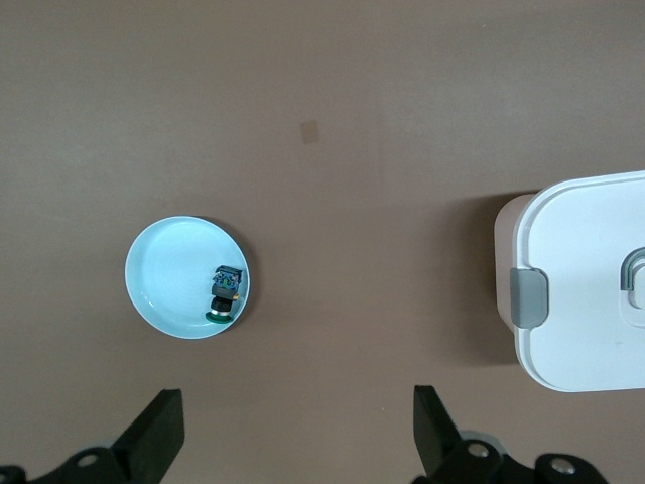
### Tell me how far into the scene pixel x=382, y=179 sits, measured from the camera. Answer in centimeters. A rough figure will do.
55 cm

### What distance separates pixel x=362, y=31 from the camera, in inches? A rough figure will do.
20 in

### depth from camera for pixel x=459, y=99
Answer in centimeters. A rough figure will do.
53 cm

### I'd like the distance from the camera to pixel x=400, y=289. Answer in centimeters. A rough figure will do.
58 cm

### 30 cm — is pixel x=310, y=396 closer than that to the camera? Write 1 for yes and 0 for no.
0

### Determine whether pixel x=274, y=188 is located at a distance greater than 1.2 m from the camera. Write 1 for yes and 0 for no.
0

